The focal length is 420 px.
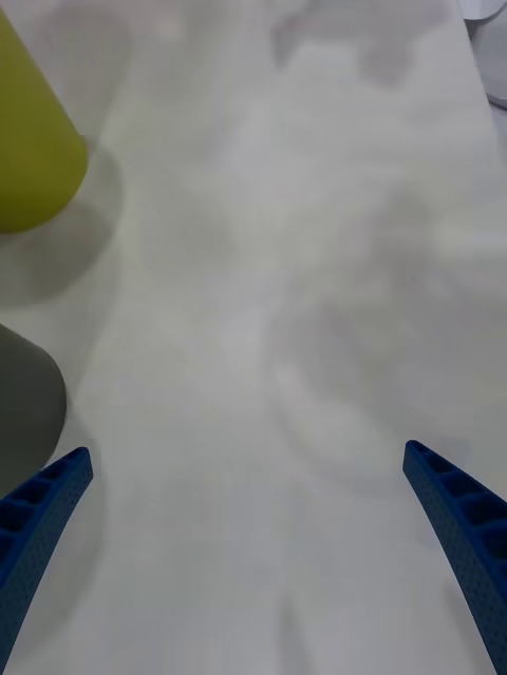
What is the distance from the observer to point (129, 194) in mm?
452

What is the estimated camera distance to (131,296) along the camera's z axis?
411mm

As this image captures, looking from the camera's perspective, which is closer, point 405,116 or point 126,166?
point 405,116

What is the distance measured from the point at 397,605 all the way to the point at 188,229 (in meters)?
0.368

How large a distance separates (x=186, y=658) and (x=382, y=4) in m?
0.665

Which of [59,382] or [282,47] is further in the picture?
[282,47]

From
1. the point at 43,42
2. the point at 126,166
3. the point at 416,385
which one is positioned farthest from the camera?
the point at 43,42

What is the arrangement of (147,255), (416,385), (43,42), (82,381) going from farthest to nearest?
(43,42) → (147,255) → (82,381) → (416,385)

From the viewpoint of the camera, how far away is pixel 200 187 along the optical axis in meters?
0.436

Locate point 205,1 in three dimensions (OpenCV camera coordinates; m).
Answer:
(-0.059, -0.431, 0.523)

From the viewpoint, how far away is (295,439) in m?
0.337

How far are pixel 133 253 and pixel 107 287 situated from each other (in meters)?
0.044

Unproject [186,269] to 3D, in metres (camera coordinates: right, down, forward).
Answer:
(-0.065, -0.069, 0.408)

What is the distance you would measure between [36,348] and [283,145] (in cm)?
32.2

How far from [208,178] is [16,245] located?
0.230 meters

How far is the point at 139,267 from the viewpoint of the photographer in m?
0.420

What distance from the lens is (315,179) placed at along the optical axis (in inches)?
16.15

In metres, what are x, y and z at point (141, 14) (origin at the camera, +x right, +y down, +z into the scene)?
(-0.146, -0.428, 0.540)

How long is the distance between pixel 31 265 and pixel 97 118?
20.0 centimetres

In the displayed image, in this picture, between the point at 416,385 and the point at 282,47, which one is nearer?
the point at 416,385

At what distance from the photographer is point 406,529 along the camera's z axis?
301mm

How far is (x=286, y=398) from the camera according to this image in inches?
13.76

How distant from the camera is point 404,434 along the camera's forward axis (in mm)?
322
